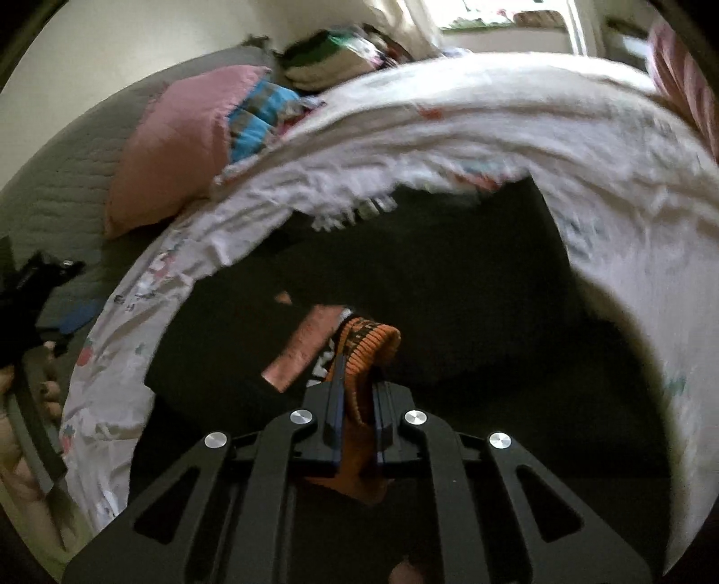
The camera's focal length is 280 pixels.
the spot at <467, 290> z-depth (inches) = 7
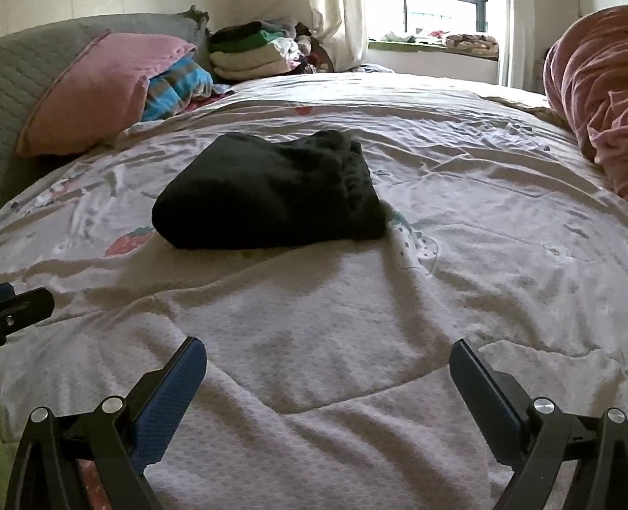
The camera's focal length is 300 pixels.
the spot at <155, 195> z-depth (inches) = 15
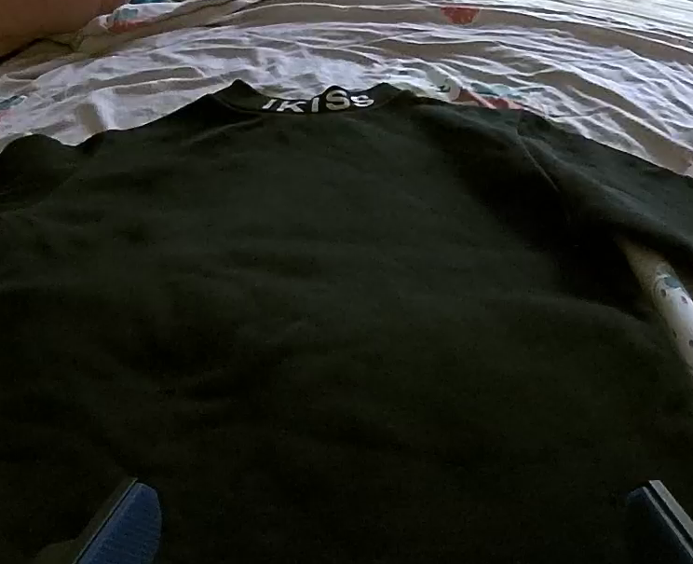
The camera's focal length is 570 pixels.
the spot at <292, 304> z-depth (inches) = 11
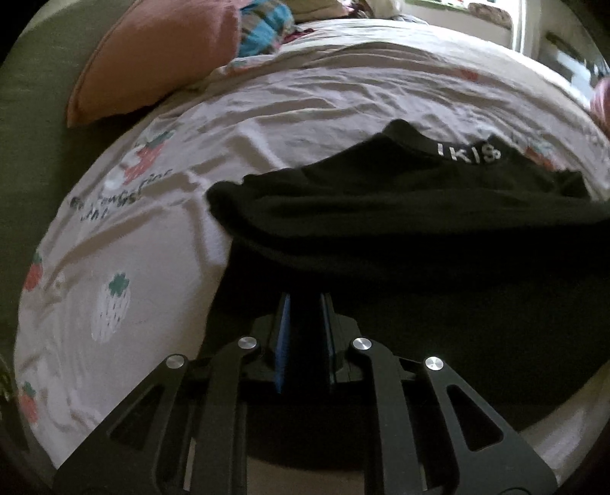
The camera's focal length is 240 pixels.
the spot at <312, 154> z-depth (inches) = 9
